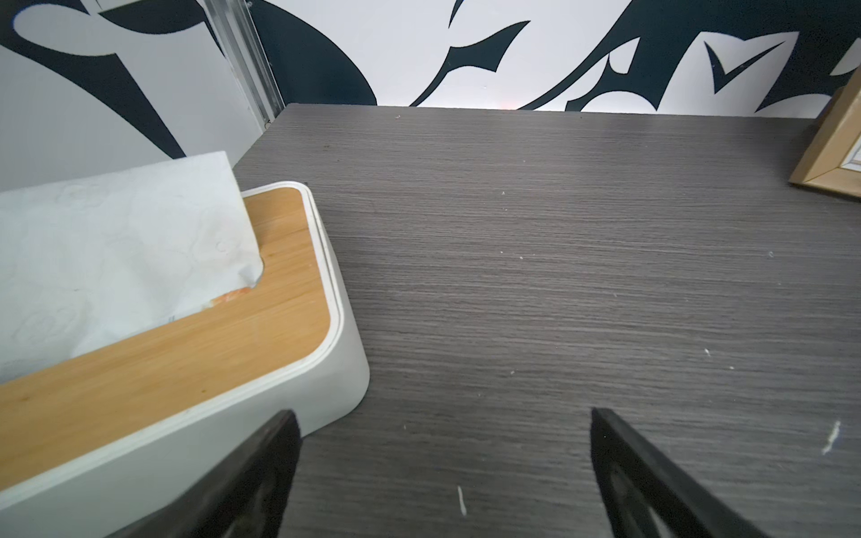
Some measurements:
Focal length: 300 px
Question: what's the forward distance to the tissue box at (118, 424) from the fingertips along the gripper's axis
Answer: approximately 0.9 centimetres

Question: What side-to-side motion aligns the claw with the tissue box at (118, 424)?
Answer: left 11.0 centimetres

